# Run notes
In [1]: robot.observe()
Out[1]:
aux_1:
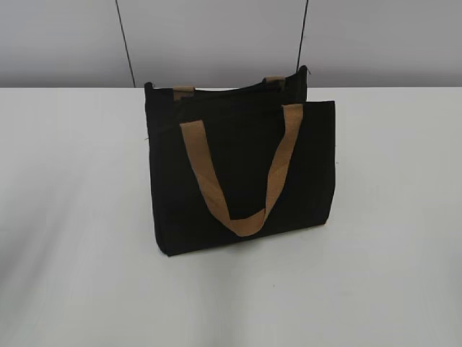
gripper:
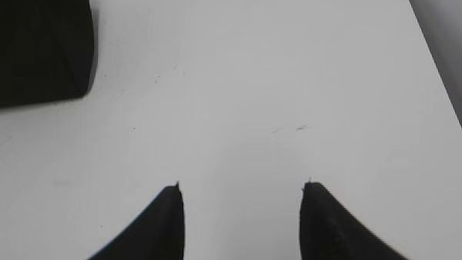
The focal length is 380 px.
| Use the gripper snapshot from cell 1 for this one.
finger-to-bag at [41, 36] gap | 31 cm |
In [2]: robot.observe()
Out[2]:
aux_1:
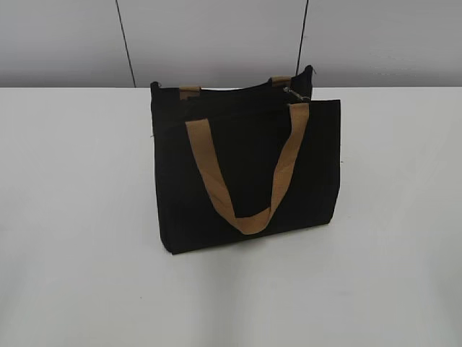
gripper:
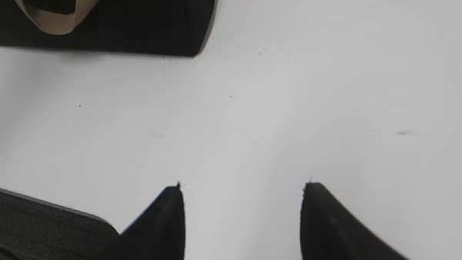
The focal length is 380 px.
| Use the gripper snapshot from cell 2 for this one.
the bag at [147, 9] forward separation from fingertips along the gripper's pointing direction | 29 cm |
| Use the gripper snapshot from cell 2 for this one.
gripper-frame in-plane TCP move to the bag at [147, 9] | left: 9 cm and up: 3 cm |
